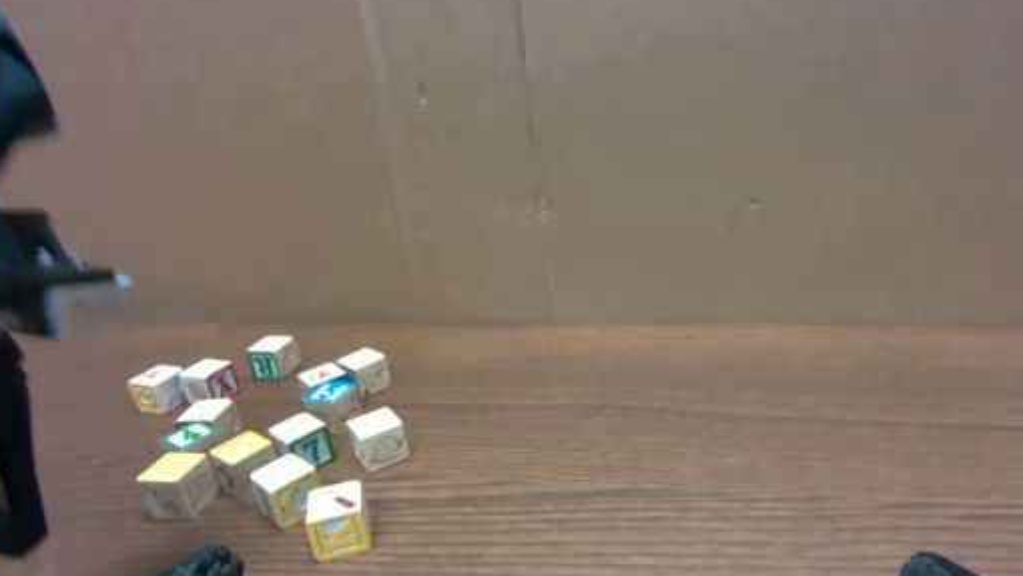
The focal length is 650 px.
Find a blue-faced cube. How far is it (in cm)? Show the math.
Position in the image: (301, 436)
Endpoints: (291, 417), (316, 465)
Apparent span = sqrt((316 - 291)^2 + (465 - 417)^2) = 54 px
Physical span ≈ 3.9 cm
Distance from the camera = focal length * physical span / apparent span = 650 * 3.9 / 54 = 46.9 cm
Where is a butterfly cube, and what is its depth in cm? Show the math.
Position in the image: (378, 434)
Endpoints: (354, 448), (404, 430)
Apparent span = sqrt((404 - 354)^2 + (448 - 430)^2) = 53 px
Physical span ≈ 3.5 cm
Distance from the camera = focal length * physical span / apparent span = 650 * 3.5 / 53 = 42.9 cm
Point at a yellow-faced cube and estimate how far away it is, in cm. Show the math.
Position in the image: (337, 524)
Endpoints: (330, 486), (344, 557)
Apparent span = sqrt((344 - 330)^2 + (557 - 486)^2) = 72 px
Physical span ≈ 4.1 cm
Distance from the camera = focal length * physical span / apparent span = 650 * 4.1 / 72 = 37.0 cm
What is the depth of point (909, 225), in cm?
55.2
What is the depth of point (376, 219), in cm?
65.3
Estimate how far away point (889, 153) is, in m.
0.531
